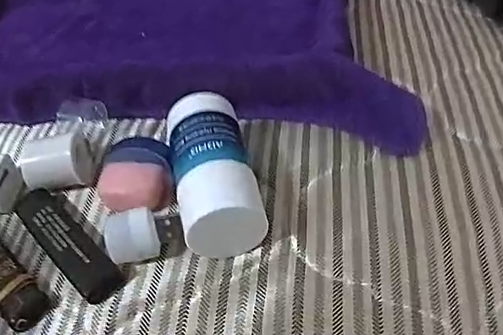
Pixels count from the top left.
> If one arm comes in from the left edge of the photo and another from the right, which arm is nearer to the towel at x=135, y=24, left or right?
left
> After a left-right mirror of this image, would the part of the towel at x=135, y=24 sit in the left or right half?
right
